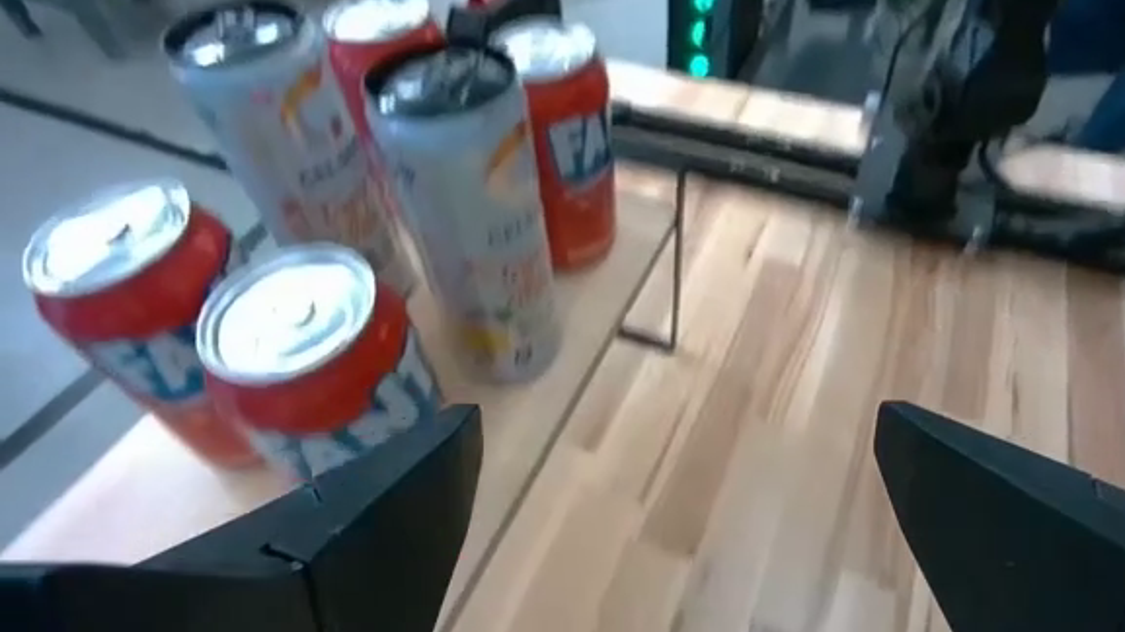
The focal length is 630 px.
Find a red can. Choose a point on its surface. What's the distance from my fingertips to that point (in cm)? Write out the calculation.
Where the fingertips would meet: pixel (686, 434), depth ~ 11.0 cm
Red can: pixel (127, 258), depth ~ 21.3 cm
Forward = object depth - fingertip depth = 21.3 - 11.0 = 10.3 cm
Right of the fingertips ~ -18.1 cm
Down from the fingertips ~ -4.1 cm
Distance = sqrt(forward**2 + right**2 + down**2) = sqrt(10.3**2 + (-18.1)**2 + (-4.1)**2) = 21.2 cm
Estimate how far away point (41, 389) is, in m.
1.576
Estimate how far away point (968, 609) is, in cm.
8.3
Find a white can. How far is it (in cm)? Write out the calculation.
Location: (244, 47)
Edge pixels: (238, 177), (355, 132)
Apparent size = sqrt((355 - 238)**2 + (177 - 132)**2) = 125 px
Actual size ~ 5.2 cm
Distance from the camera = focal length * actual size / apparent size = 630 * 5.2 / 125 = 26.2 cm
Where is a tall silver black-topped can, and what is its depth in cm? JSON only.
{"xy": [449, 112], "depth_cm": 20.9}
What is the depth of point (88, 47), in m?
2.745
